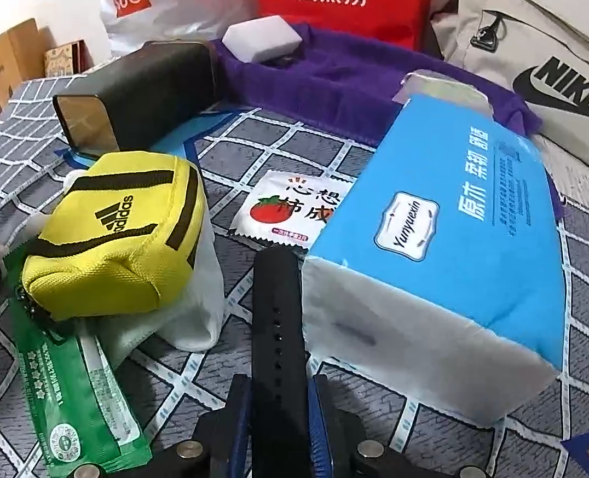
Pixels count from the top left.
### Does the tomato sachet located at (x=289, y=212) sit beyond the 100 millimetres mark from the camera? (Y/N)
Y.

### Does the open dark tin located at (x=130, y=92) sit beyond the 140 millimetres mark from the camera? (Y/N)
Y.

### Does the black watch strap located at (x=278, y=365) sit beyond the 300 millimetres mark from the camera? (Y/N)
N.

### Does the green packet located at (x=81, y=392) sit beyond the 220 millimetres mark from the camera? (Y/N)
N.

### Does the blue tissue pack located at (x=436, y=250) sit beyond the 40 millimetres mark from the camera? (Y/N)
Y.

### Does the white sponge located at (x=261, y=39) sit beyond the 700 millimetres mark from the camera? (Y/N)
N.

